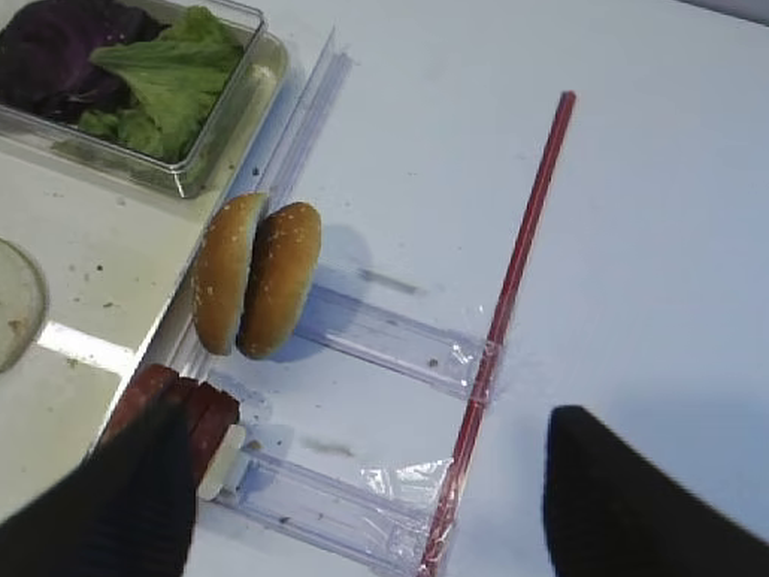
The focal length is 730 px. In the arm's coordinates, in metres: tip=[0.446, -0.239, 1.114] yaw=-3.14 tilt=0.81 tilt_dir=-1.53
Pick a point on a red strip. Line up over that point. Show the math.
Red strip: pixel (453, 486)
Where the gripper would land: (384, 557)
Offset right in the picture ≈ 0.040 m
Offset up in the picture ≈ 0.037 m
Picture right, in the arm's axes = (cos(yaw), sin(yaw)) = (cos(-3.14), sin(-3.14)) = (-1.000, -0.002)
Picture up, in the arm's axes = (-sin(yaw), cos(yaw)) = (0.002, -1.000)
Move = offset right · picture right + offset up · picture up = 0.040 · (-1.000, -0.002) + 0.037 · (0.002, -1.000) = (-0.040, -0.037) m
Target = tip + move = (0.446, -0.239) + (-0.040, -0.037) = (0.406, -0.276) m
Distance to move = √((-0.040)² + (-0.037)²) = 0.054 m
Lined up before the move (within 0.02 m)? 0.054 ≥ 0.02, so no
